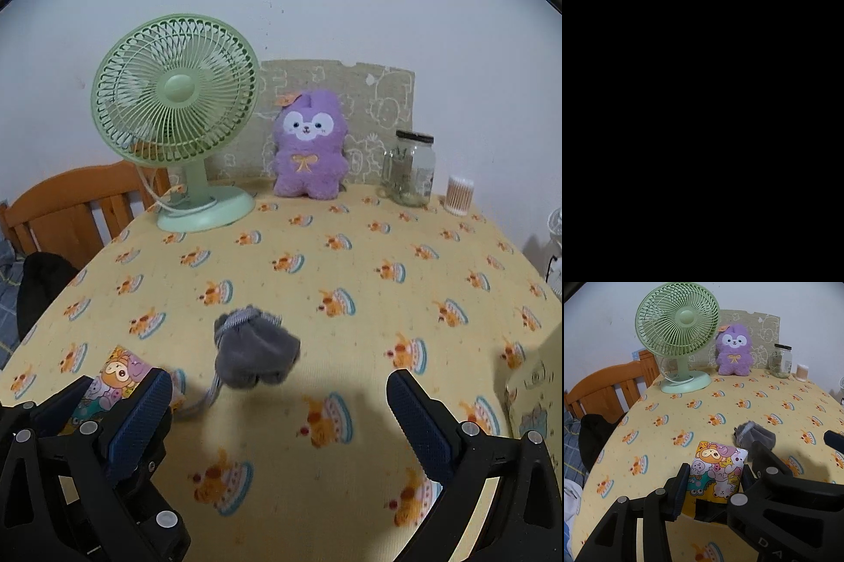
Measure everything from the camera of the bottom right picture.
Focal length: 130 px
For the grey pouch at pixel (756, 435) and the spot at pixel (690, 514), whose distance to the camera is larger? the grey pouch at pixel (756, 435)
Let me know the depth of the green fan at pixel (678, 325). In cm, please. 23.1 centimeters
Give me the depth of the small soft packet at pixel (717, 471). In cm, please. 10.4 centimeters
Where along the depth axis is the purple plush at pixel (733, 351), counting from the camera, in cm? 42.1 centimeters
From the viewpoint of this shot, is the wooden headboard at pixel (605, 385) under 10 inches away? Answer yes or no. no
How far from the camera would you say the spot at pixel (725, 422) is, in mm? 251 millimeters
